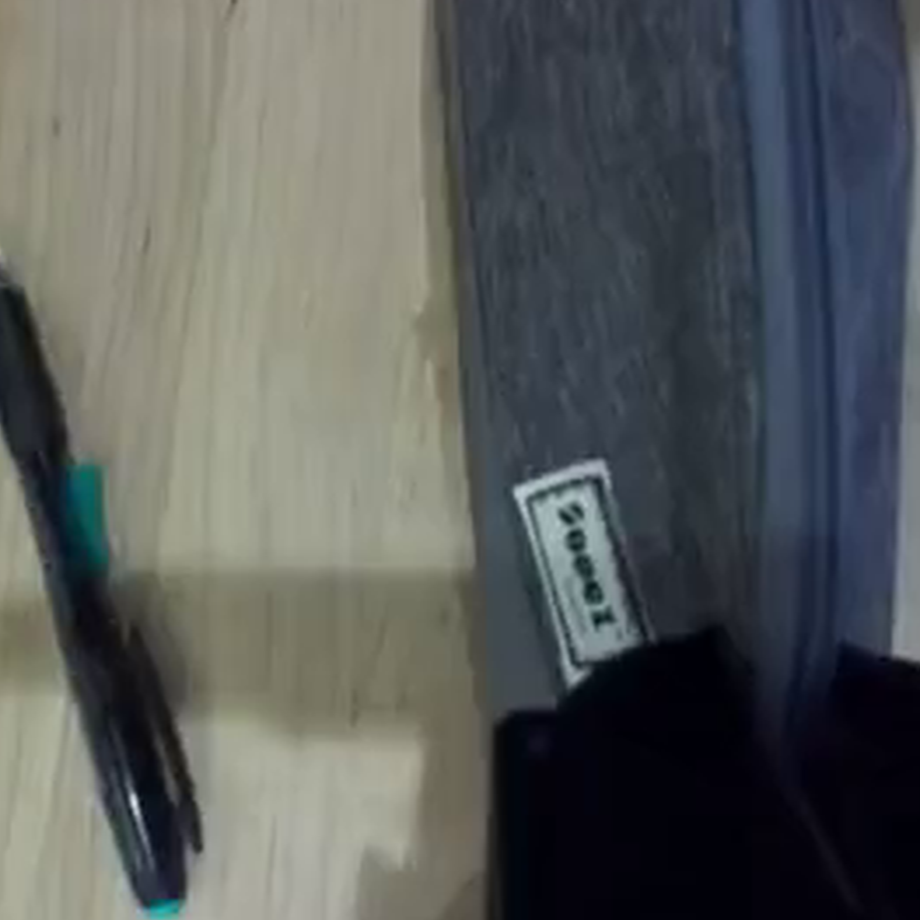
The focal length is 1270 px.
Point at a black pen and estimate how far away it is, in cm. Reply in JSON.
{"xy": [82, 575], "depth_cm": 25.5}
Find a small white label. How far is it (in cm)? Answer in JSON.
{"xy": [578, 575], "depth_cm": 20.0}
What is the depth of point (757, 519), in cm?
17.2
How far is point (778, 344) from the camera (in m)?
0.171
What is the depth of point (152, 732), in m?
0.252
